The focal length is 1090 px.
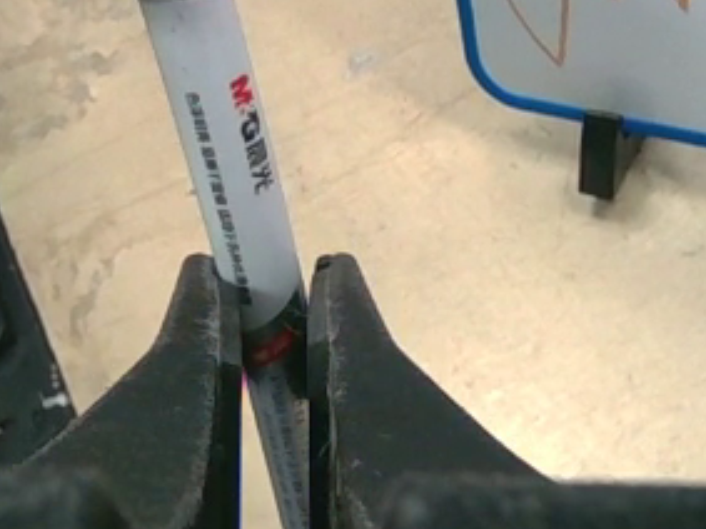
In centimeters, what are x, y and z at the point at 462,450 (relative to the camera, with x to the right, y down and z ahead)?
(0.8, 1.4, 8.6)

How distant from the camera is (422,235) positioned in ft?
1.381

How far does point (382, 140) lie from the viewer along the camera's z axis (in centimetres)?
45.2

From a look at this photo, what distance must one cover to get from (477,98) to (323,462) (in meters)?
0.367

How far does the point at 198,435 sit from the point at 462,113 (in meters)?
0.368

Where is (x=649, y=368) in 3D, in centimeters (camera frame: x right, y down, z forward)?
(9.5, 3.3, 36.1)

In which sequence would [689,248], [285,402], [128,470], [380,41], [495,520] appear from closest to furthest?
[495,520]
[128,470]
[285,402]
[689,248]
[380,41]

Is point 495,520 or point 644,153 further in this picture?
point 644,153

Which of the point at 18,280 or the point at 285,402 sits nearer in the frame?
the point at 285,402

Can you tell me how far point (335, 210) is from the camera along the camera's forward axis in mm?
442

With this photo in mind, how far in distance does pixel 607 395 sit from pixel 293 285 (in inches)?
9.80

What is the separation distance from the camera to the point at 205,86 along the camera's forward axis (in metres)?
0.114

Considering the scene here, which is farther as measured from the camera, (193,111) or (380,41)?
(380,41)

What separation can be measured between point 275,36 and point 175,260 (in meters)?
0.125

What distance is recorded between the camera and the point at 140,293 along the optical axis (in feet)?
1.506

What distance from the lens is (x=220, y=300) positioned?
12.4 centimetres

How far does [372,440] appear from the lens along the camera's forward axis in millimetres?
87

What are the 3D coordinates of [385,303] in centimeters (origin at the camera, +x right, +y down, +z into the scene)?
(1.1, 1.4, 41.2)

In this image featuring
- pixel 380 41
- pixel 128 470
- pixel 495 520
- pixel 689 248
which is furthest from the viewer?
pixel 380 41

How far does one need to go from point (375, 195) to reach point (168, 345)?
0.334 metres

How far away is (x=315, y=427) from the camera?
10.2 centimetres

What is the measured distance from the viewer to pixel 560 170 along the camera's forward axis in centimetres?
41.2

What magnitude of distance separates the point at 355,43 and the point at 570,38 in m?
0.136
